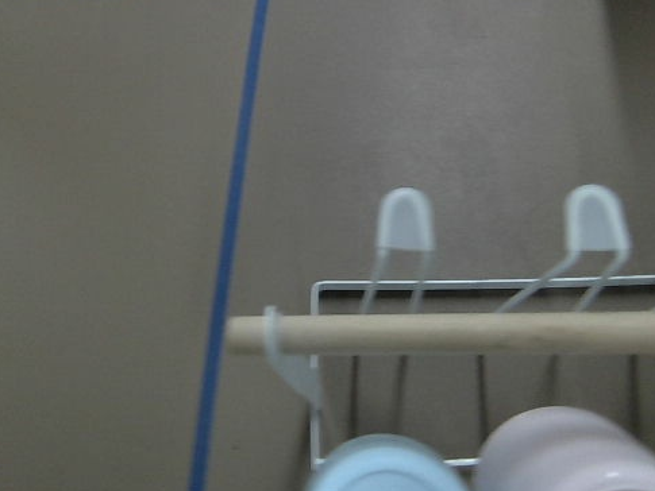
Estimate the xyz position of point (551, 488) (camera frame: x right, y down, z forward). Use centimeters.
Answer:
(7.1, 7.7, 20.5)

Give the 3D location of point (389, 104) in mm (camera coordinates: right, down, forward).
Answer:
(44, -99, 438)

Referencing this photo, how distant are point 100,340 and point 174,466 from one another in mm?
93

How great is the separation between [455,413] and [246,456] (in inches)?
4.82

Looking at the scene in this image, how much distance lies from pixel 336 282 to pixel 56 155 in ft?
0.759

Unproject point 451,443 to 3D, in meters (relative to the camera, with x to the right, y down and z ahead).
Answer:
(0.069, 0.110, 0.355)

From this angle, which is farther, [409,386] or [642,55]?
[642,55]

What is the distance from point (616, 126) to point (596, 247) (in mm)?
224

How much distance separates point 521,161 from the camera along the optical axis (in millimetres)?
414

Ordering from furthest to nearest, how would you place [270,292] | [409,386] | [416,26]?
[416,26], [270,292], [409,386]

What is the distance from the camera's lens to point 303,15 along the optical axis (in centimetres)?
47.3

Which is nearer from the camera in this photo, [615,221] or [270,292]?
[615,221]

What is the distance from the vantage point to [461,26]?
1.495 ft

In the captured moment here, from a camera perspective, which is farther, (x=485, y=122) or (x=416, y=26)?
(x=416, y=26)

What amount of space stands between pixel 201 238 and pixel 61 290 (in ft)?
0.329

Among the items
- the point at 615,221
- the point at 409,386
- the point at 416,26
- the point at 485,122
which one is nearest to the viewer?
the point at 615,221

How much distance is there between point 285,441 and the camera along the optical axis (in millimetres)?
365

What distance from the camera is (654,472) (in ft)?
0.655

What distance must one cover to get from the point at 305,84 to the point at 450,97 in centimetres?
10.3

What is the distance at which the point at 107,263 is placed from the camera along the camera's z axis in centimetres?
41.5

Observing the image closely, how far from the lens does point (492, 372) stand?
0.367 meters

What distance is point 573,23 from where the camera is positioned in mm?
448

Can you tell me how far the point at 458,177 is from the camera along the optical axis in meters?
0.414
